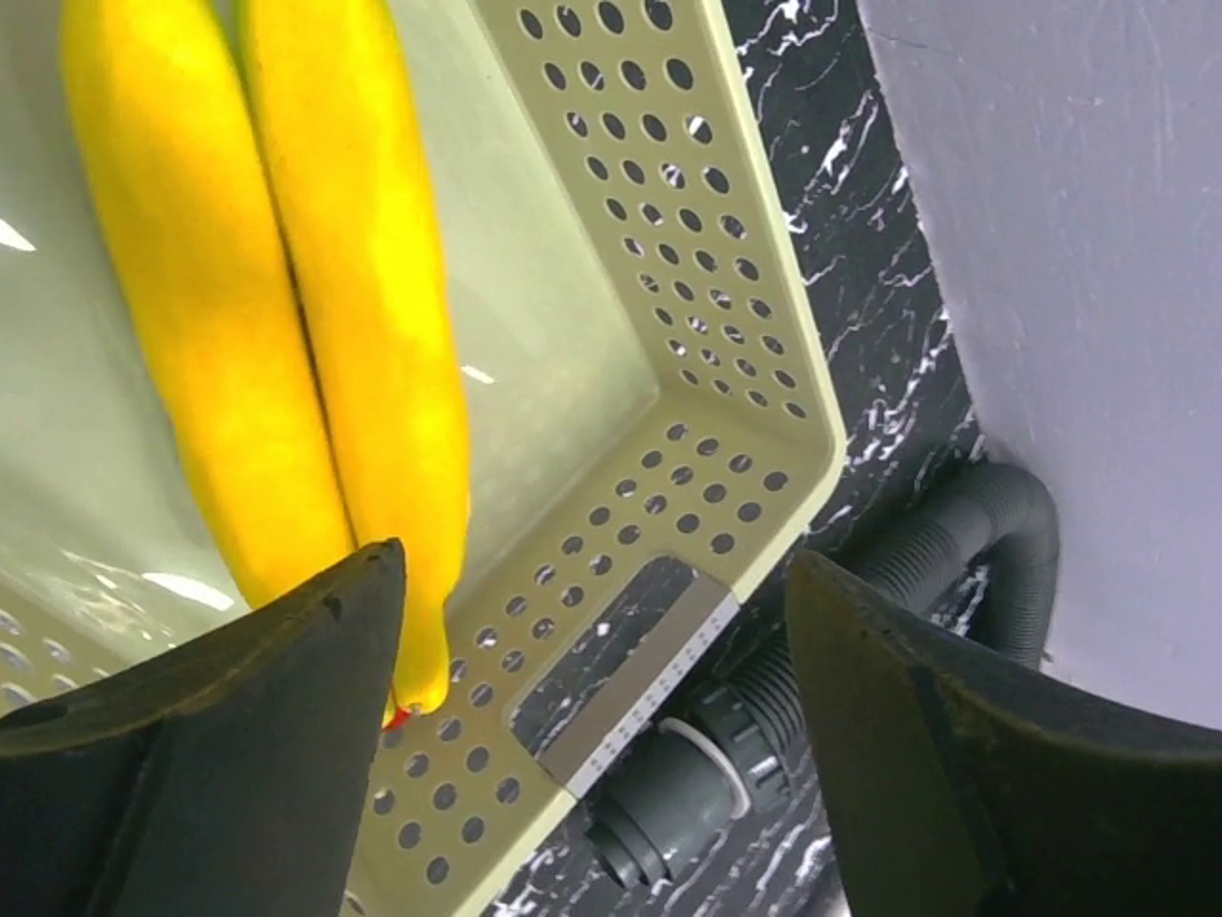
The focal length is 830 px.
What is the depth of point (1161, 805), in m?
0.050
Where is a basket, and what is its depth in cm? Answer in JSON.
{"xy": [14, 562], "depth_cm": 19.9}
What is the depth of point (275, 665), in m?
0.094
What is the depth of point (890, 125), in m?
0.371
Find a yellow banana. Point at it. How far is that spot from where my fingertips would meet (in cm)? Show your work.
Where the fingertips would meet: pixel (590, 565), depth ≈ 14.9 cm
Yellow banana: pixel (329, 85), depth ≈ 16.7 cm
Ahead = object depth − fingertip depth = 16.7 − 14.9 = 1.8 cm
Right of the fingertips ≈ -5.4 cm
Down from the fingertips ≈ -9.6 cm
Total distance = √(ahead² + right² + down²) = √(1.8² + (-5.4)² + (-9.6)²) = 11.2 cm
